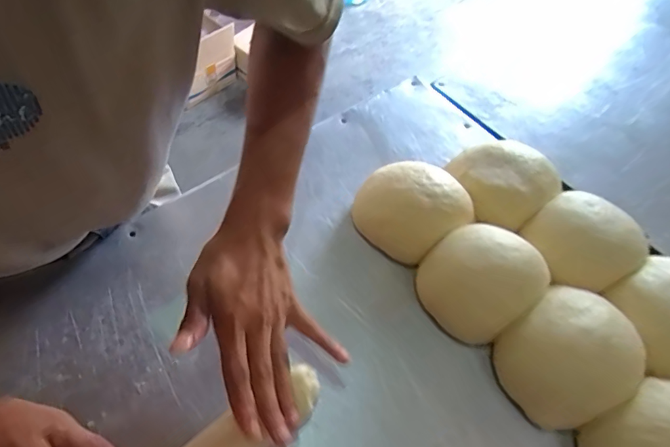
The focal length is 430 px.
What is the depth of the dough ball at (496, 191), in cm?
47.8
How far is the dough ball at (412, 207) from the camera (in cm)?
45.2
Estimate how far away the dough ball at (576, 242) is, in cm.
42.4
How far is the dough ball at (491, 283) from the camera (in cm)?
40.5
